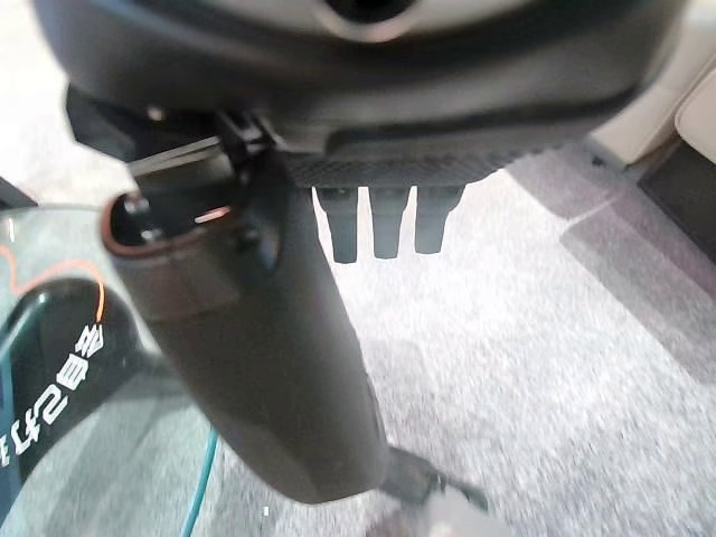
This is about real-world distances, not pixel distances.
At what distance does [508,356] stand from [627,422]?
7.19 inches

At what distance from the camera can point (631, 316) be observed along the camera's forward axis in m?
0.563

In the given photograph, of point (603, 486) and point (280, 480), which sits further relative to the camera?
point (603, 486)

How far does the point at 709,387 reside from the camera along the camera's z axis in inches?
19.67

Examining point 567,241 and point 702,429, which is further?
point 567,241

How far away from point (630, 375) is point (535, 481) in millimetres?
224

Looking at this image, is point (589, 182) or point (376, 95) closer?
point (376, 95)

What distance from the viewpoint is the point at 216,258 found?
0.049m

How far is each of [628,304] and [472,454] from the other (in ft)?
1.206

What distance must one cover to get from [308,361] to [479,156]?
0.158 ft

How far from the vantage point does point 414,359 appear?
0.581m

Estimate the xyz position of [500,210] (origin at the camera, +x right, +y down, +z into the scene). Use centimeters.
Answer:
(29.5, -14.0, 69.1)

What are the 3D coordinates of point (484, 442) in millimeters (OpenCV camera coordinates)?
(196, 249, 515)

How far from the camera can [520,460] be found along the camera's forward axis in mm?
499

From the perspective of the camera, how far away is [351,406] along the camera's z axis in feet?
0.240

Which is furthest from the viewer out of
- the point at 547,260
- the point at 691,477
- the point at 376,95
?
the point at 547,260

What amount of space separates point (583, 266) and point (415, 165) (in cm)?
68.1

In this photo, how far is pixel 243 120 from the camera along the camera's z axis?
0.051 metres

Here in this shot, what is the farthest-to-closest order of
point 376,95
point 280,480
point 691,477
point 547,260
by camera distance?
point 547,260 > point 691,477 > point 280,480 > point 376,95

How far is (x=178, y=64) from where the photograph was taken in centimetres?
4.3

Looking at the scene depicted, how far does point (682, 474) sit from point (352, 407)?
0.649 meters

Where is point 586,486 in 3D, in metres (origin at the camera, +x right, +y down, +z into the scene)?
(0.326, 0.293, 0.474)

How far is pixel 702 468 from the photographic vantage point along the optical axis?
1.511 feet
